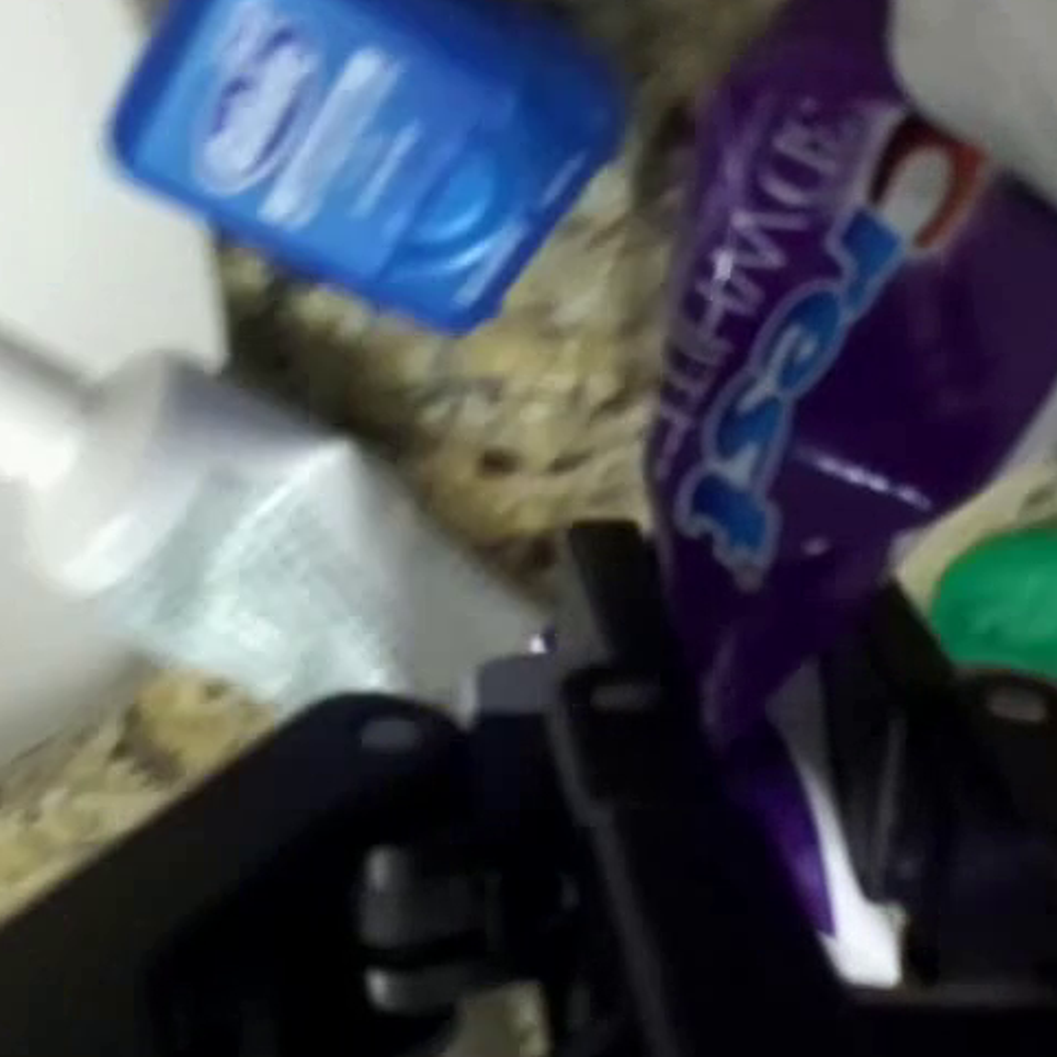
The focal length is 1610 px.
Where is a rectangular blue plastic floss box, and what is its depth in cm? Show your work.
Location: (367, 115)
Opposite edges: (168, 9), (559, 218)
Apparent size = √((559 - 168)² + (218 - 9)²) = 443 px
Actual size ≈ 4.9 cm
Depth = focal length × actual size / apparent size = 1610 × 4.9 / 443 = 17.8 cm
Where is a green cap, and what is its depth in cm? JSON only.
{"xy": [1038, 608], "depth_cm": 24.6}
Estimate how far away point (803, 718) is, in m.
0.145
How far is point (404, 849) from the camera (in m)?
0.112
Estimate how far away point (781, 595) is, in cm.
13.6
